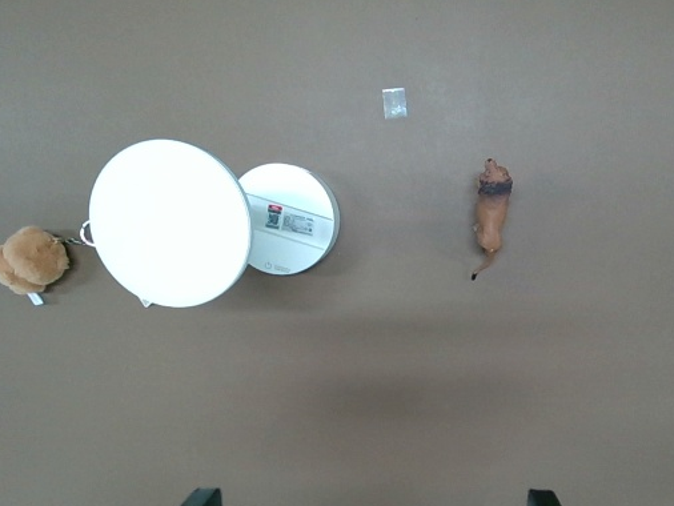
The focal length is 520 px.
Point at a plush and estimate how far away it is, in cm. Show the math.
Location: (29, 261)
Edge pixels: (1, 281), (60, 240)
Size in the image = sqrt((60 - 1)^2 + (281 - 240)^2) = 72 px
Real size ≈ 7.6 cm
Depth = focal length * real size / size in the image = 520 * 7.6 / 72 = 54.9 cm
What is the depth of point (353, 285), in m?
0.588
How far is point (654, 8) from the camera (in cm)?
52.0
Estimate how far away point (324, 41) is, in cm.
53.5
